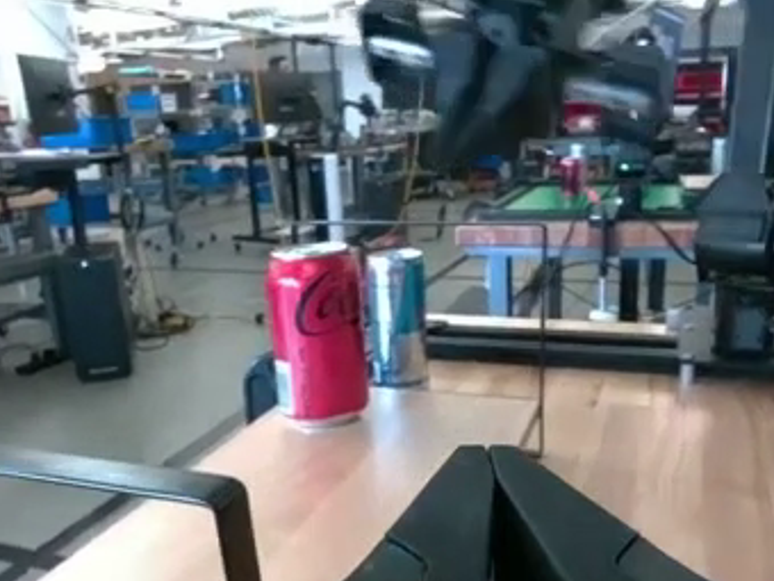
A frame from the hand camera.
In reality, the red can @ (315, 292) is 65 mm wide.
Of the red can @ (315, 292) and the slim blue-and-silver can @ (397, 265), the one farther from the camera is the slim blue-and-silver can.
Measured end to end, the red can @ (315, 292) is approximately 128 mm.
